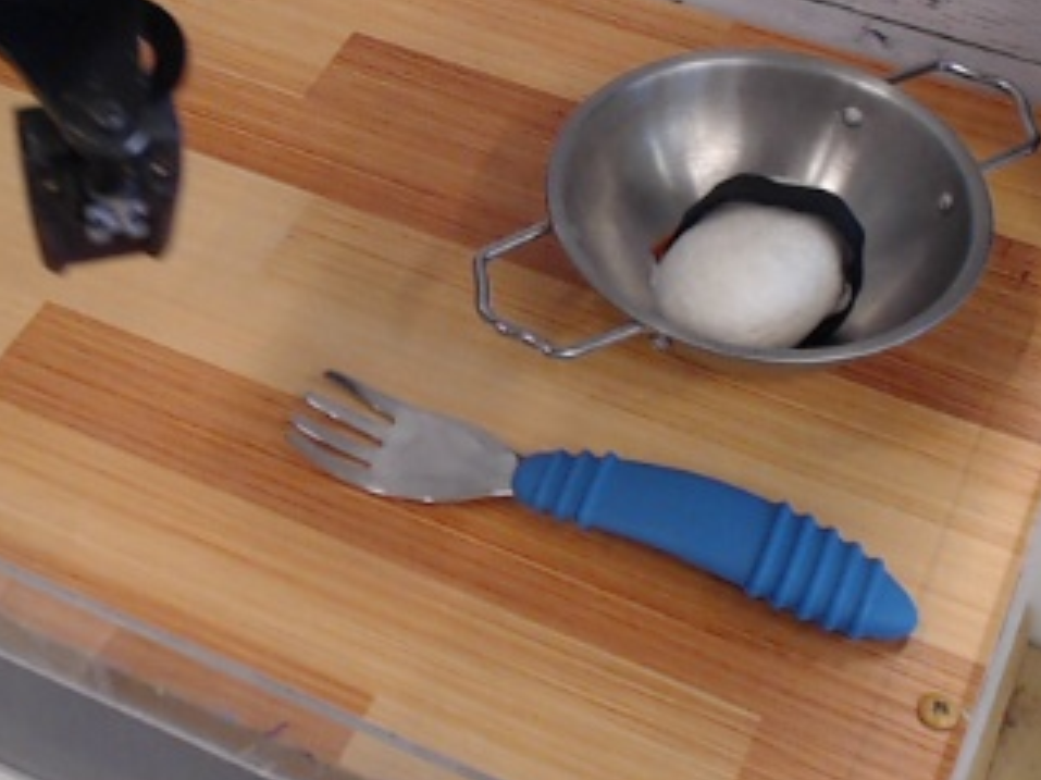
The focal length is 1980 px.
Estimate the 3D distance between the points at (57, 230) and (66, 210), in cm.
2.2
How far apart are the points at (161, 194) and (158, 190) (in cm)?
0.1
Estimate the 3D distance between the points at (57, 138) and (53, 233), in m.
0.03
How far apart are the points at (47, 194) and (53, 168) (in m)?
0.008
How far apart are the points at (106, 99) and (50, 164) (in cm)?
2.0
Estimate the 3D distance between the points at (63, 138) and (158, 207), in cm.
2.9
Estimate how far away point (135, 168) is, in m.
0.35
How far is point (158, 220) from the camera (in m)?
0.38
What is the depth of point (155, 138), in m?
0.35
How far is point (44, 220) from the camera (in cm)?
36.5
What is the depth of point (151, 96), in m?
0.36
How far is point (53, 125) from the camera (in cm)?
35.2
